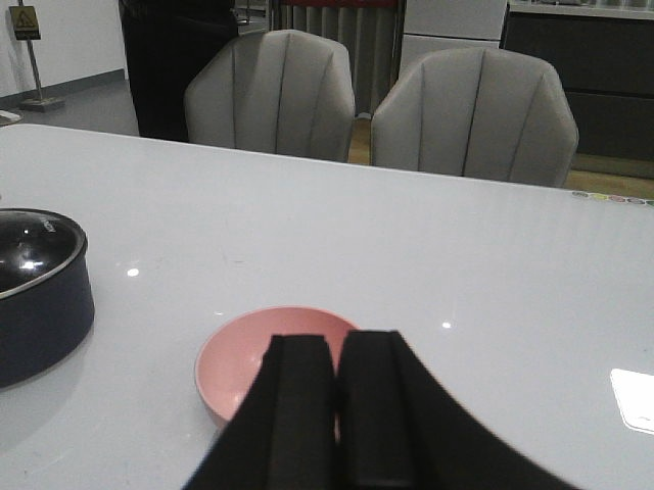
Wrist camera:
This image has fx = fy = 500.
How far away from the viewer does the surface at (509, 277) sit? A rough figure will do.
about 23 inches
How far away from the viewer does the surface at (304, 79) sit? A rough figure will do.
about 53 inches
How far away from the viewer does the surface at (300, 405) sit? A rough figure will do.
about 3 inches
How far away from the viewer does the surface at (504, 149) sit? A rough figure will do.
about 47 inches
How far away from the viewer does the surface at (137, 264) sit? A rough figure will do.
about 23 inches
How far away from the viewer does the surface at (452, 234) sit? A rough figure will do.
about 27 inches
